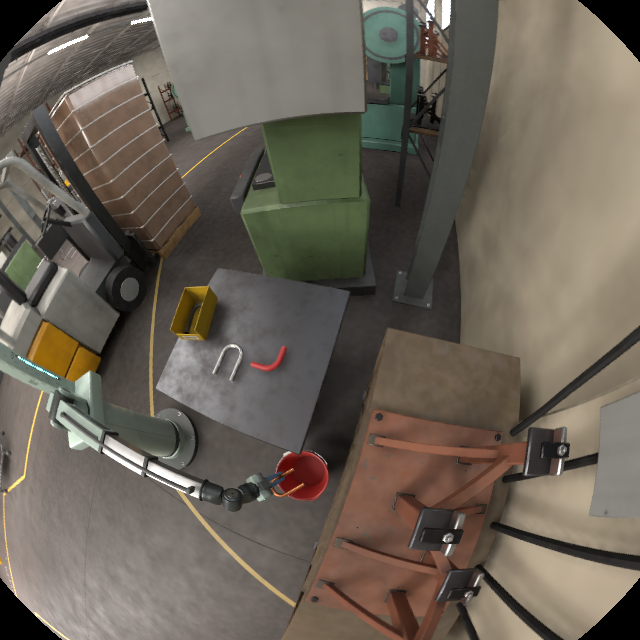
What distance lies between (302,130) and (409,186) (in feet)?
7.52

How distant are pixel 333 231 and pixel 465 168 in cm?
84.7

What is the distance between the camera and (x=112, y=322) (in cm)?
184.5

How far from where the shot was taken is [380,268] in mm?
2037

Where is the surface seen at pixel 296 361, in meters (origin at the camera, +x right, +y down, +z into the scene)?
(-0.088, 0.155, 0.916)

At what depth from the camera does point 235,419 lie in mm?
824

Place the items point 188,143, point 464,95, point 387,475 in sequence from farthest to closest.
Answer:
point 188,143 → point 464,95 → point 387,475

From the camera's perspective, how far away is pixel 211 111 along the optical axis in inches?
21.55

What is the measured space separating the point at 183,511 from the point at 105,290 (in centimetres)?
209.8

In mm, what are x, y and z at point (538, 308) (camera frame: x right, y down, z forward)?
(880, -46, 723)

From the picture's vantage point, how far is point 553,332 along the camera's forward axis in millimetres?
603

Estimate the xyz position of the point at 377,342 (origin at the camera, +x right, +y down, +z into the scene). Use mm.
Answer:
(408, 159, 1719)

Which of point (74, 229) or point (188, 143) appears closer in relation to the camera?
point (74, 229)

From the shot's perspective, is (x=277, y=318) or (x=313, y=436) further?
(x=313, y=436)

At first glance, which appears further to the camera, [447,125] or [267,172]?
[267,172]

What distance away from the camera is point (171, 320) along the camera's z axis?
2.00m

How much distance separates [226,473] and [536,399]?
5.744 ft

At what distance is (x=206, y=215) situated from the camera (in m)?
2.75

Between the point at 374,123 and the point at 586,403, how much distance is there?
420.0cm

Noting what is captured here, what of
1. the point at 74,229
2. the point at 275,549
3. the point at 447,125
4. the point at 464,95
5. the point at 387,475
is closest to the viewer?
the point at 387,475

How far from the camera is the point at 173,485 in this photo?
0.56 meters

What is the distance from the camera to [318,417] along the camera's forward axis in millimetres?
1508

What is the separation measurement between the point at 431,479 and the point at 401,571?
27.5 centimetres
